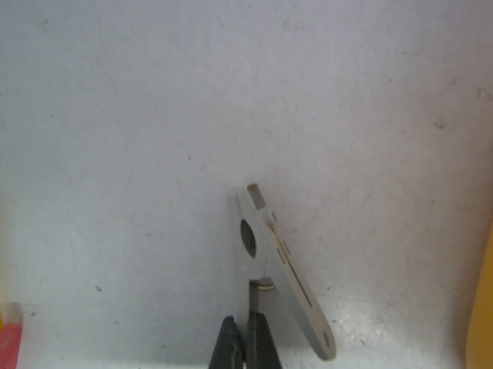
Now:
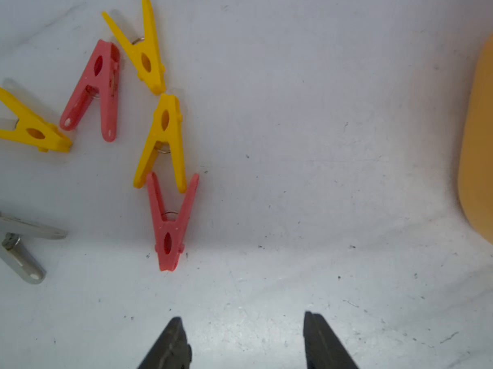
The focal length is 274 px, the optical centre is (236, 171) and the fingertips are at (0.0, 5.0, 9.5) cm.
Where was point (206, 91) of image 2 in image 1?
[22, 178]
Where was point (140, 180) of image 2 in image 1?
out of view
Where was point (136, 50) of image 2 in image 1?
out of view
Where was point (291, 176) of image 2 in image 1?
[174, 322]
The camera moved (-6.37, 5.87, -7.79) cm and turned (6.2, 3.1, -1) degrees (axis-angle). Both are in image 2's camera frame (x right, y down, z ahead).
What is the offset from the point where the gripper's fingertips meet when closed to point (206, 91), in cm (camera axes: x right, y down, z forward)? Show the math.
Same point in image 1: (22, 178)
Lens distortion: small
Without the rotation = (22, 178) rotated by (-6.2, -3.1, 1) degrees = (-5, 205)
Disparity in x = -5 - 206 = -211 px
Pixels from centre = -5 - 236 = -241 px
Depth = (focal length * move right - pixels from centre * move ahead) / disparity = (274 * (-6.37) - (-241) * (-7.79)) / (-211) = (-1745.38 - 1877.39) / (-211) = -3622.77 / (-211) = 17.2 cm
Right of the camera: about -1.9 cm
Down from the camera: about -4.7 cm
From the fingertips = (right, down, depth) - fingertips = (-1.9, -4.7, 17.2) - (0.0, 5.0, 9.5) = (-1.9, -9.7, 7.7) cm
Would closing now pinch that exact spot? no
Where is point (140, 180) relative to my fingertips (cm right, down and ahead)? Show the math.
Same point in image 1: out of view, so can't triangulate
Estimated depth: about 16.0 cm
Right of the camera = (x - centre x) * depth / focal length = (140 - 236) * 16.0 / 274 = -5.6 cm
Down from the camera = (y - centre y) * depth / focal length = (180 - 171) * 16.0 / 274 = 0.5 cm
From the fingertips = (right, down, depth) - fingertips = (-5.6, 0.5, 16.0) - (0.0, 5.0, 9.5) = (-5.6, -4.5, 6.5) cm
Would closing now pinch that exact spot? no
